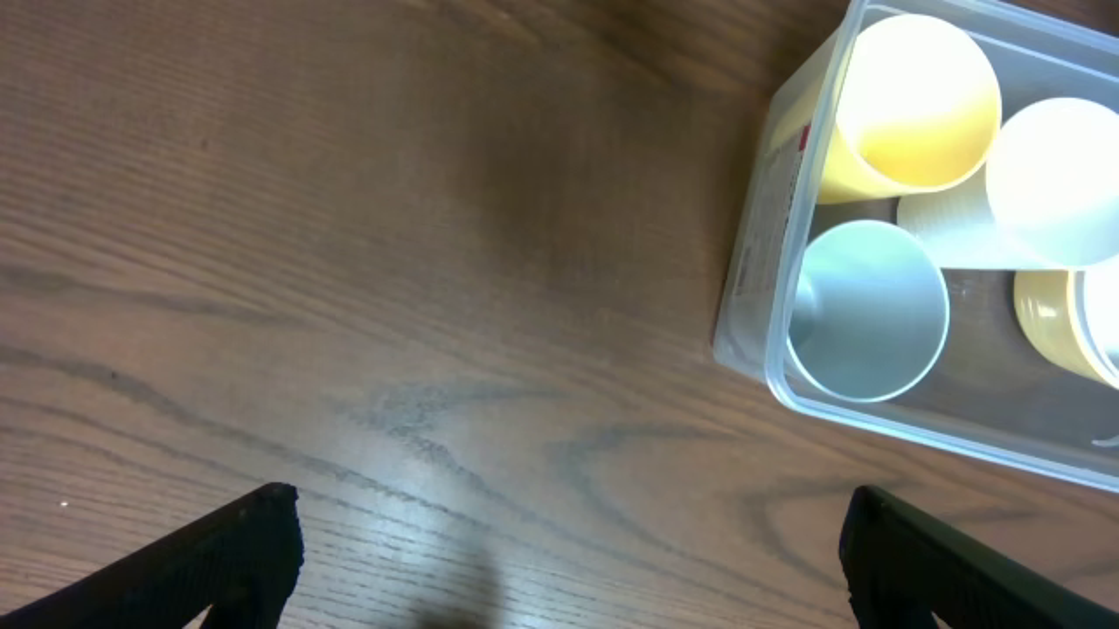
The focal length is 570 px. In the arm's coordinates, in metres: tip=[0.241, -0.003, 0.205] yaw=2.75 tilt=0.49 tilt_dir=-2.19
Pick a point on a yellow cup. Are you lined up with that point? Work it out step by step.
Yellow cup: pixel (918, 114)
Going straight down, the gripper lands at: (513, 383)
Gap right in the picture ~ 0.185 m
Gap up in the picture ~ 0.133 m
Picture right, in the arm's axes = (cos(yaw), sin(yaw)) = (cos(2.75), sin(2.75)) = (-0.924, 0.382)
Picture up, in the arm's axes = (-sin(yaw), cos(yaw)) = (-0.382, -0.924)
Move = gap right * picture right + gap up * picture up = 0.185 * (-0.924, 0.382) + 0.133 * (-0.382, -0.924) = (-0.222, -0.052) m
Goal = tip + move = (0.241, -0.003) + (-0.222, -0.052) = (0.019, -0.055) m
Length of the move = sqrt((-0.222)**2 + (-0.052)**2) = 0.228 m
Lined up (within 0.02 m)? 0.228 >= 0.02, so no
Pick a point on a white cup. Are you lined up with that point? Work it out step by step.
White cup: pixel (868, 331)
Going straight down, the gripper lands at: (513, 383)
Gap right in the picture ~ 0.170 m
Gap up in the picture ~ 0.030 m
Picture right, in the arm's axes = (cos(yaw), sin(yaw)) = (cos(2.75), sin(2.75)) = (-0.924, 0.382)
Picture up, in the arm's axes = (-sin(yaw), cos(yaw)) = (-0.382, -0.924)
Move = gap right * picture right + gap up * picture up = 0.170 * (-0.924, 0.382) + 0.030 * (-0.382, -0.924) = (-0.169, 0.037) m
Goal = tip + move = (0.241, -0.003) + (-0.169, 0.037) = (0.072, 0.034) m
Length of the move = sqrt((-0.169)**2 + 0.037**2) = 0.173 m
Lined up (within 0.02 m)? 0.173 >= 0.02, so no
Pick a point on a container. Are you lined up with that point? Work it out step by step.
Container: pixel (1000, 409)
Going straight down, the gripper lands at: (513, 383)
Gap right in the picture ~ 0.291 m
Gap up in the picture ~ -0.016 m
Picture right, in the arm's axes = (cos(yaw), sin(yaw)) = (cos(2.75), sin(2.75)) = (-0.924, 0.382)
Picture up, in the arm's axes = (-sin(yaw), cos(yaw)) = (-0.382, -0.924)
Move = gap right * picture right + gap up * picture up = 0.291 * (-0.924, 0.382) + (-0.016) * (-0.382, -0.924) = (-0.263, 0.126) m
Goal = tip + move = (0.241, -0.003) + (-0.263, 0.126) = (-0.022, 0.123) m
Length of the move = sqrt((-0.263)**2 + 0.126**2) = 0.292 m
Lined up (within 0.02 m)? 0.292 >= 0.02, so no
